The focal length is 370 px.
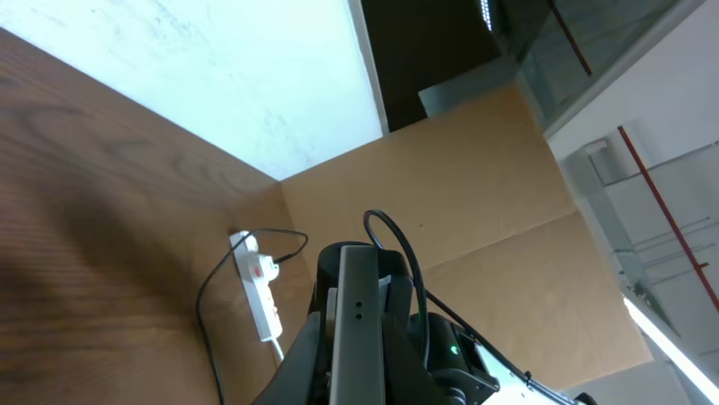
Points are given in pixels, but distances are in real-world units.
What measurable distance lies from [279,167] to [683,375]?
3.35 m

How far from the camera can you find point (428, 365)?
11.04 inches

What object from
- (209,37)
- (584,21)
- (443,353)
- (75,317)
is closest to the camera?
(443,353)

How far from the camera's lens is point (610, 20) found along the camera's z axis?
2356 mm

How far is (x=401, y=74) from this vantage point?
0.91 m

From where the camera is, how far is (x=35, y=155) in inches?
13.98

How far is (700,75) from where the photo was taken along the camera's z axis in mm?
1764

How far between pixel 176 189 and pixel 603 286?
102.1cm

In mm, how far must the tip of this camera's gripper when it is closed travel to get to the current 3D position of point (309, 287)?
1004

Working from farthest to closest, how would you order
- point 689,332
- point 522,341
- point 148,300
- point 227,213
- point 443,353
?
point 689,332, point 522,341, point 227,213, point 148,300, point 443,353

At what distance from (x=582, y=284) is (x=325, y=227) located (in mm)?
720

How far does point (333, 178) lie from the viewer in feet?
3.65

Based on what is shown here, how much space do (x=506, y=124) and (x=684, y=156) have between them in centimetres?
243.7

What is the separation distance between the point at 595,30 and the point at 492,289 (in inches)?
93.82

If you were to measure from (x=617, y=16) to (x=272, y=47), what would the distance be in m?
2.65

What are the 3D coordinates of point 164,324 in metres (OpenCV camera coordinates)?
(-0.241, 0.148, 0.441)

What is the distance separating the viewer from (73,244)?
0.36 meters

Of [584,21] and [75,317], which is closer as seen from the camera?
[75,317]

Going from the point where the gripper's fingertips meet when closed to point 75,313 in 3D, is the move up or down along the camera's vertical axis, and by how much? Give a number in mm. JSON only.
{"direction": "down", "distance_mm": 69}

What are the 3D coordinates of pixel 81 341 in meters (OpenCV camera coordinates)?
(-0.258, 0.127, 0.331)

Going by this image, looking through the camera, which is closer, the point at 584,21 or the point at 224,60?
the point at 224,60

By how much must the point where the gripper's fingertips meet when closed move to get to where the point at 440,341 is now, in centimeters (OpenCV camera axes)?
(6.5, 8.0, 20.4)

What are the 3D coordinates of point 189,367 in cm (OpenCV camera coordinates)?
(-21.8, 20.6, 45.4)

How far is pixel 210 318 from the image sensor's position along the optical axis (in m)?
0.54

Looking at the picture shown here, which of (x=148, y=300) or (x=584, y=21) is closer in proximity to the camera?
(x=148, y=300)

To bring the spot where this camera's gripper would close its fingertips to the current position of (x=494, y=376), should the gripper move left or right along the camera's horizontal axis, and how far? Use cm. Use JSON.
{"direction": "right", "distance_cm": 11.3}

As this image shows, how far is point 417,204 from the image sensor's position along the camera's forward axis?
1.05m
